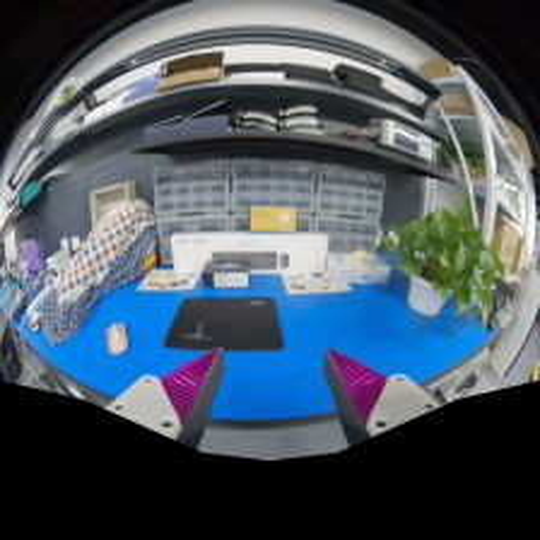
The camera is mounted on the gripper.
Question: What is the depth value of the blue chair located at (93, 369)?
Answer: This photo doesn't show any blue chair.

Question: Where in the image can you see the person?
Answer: I can't find the person in this picture.

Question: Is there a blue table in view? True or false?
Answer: true

